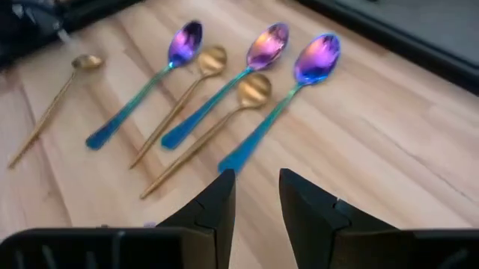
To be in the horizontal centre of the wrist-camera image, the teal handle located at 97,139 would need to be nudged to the right.
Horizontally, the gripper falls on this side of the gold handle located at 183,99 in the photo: right
